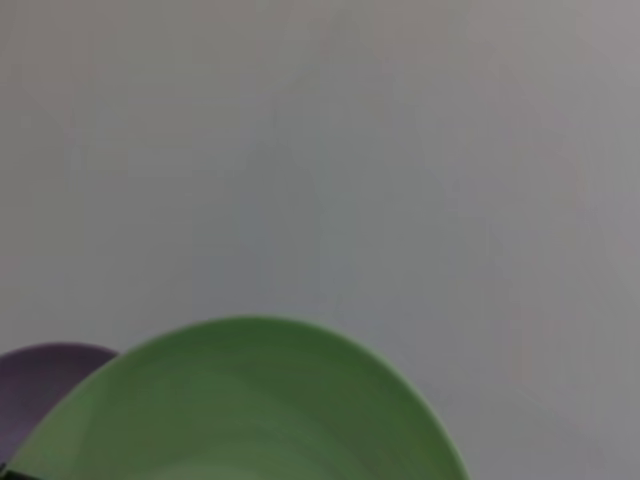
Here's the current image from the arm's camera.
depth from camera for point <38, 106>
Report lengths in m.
Roughly 0.716 m
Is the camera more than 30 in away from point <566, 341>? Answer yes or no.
No
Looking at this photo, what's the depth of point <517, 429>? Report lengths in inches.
Roughly 20.3 in
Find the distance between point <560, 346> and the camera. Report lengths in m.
Roughly 0.541 m
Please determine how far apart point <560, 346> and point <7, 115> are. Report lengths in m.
Roughly 0.647 m
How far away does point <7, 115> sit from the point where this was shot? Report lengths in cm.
Roughly 70.9 cm
